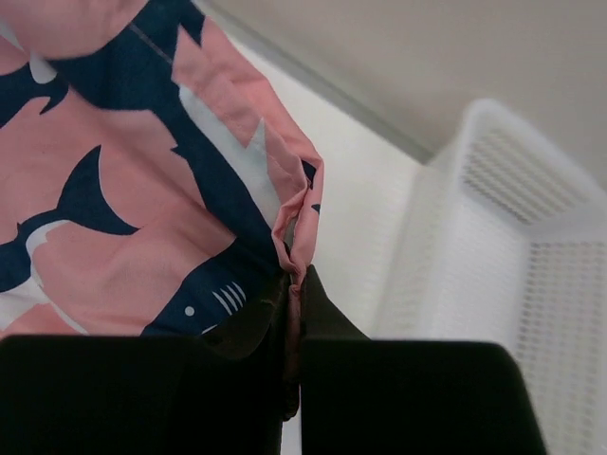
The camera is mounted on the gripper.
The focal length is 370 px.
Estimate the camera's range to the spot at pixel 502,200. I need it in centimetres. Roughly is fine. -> 45 cm from the camera.
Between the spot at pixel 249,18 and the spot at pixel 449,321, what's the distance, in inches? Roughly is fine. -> That's roughly 15 in.
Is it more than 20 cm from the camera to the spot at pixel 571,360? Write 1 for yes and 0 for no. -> 1
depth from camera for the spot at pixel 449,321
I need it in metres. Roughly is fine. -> 0.40 m or so.
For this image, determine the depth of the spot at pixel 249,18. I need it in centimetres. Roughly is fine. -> About 36 cm.
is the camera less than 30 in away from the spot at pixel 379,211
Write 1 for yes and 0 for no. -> 1
